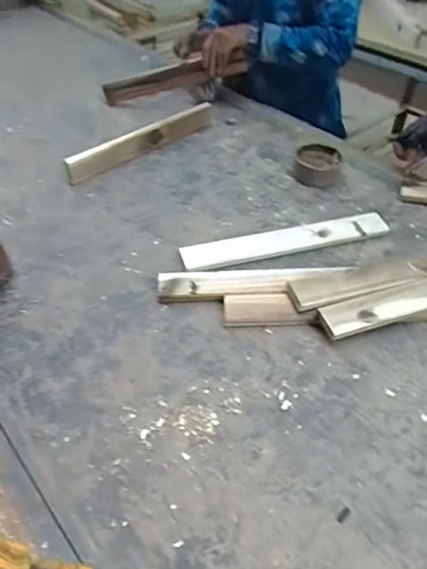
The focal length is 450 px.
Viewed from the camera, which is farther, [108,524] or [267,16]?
[267,16]

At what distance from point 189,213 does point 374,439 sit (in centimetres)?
49.6

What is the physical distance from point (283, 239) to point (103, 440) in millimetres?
415

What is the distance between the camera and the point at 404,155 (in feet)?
2.865

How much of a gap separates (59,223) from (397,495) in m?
0.668

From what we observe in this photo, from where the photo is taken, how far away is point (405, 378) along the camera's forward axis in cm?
60.1

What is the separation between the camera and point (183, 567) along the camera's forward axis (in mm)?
451

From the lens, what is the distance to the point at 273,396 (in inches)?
22.91

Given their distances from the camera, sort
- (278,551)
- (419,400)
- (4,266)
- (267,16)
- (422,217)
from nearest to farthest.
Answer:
(278,551), (419,400), (4,266), (422,217), (267,16)

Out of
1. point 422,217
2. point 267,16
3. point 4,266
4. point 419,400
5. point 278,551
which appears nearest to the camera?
point 278,551

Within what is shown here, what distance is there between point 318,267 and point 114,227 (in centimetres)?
35.8

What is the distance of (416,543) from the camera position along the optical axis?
47.0 centimetres

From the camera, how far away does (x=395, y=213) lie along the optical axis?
2.703 feet

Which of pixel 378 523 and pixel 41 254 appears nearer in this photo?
pixel 378 523

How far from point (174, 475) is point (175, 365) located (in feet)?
0.486

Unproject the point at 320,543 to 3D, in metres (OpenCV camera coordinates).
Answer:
(0.110, 0.268, 0.468)

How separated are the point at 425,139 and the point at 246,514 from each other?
74.3cm

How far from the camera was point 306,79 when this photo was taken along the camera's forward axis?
0.991 meters

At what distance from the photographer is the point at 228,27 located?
3.044 feet

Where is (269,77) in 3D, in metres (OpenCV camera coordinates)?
(0.128, -0.476, 1.042)

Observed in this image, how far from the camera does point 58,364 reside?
2.002 feet

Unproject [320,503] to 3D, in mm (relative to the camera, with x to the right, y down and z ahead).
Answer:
(116, 239, 494)

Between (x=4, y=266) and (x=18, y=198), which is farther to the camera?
(x=18, y=198)
